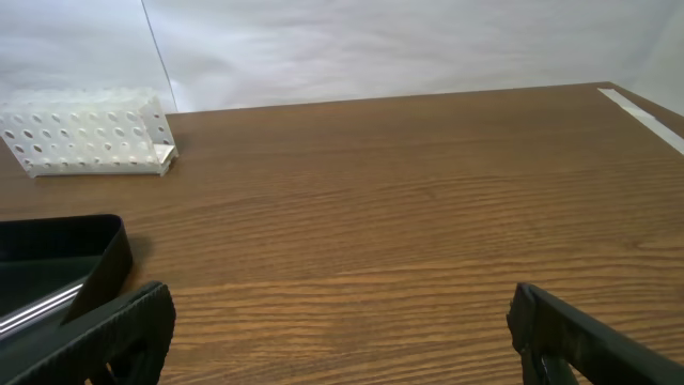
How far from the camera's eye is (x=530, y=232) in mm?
336

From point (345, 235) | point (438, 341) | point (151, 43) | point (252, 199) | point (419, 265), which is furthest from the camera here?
point (151, 43)

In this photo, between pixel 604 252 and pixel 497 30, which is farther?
pixel 497 30

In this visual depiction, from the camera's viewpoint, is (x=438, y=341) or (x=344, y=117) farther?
(x=344, y=117)

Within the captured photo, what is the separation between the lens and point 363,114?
56.1cm

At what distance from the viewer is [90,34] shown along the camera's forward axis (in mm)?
510

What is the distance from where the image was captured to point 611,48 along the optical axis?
60.6cm

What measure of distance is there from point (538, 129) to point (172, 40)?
1.826ft

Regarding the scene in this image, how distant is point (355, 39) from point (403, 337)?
18.13 inches

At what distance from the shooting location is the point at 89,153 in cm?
42.5

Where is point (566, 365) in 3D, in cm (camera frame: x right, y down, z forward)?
(5.0, 3.7, 7.7)

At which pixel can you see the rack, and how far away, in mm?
(87, 133), 409 mm

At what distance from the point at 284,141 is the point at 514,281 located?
34.0 cm

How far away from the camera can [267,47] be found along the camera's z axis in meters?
0.544

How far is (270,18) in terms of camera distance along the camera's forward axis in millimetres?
521

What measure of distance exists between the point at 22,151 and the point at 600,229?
0.648m

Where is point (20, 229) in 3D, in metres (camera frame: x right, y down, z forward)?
(-0.281, 0.029, 0.306)

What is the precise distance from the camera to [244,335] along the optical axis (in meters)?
0.259
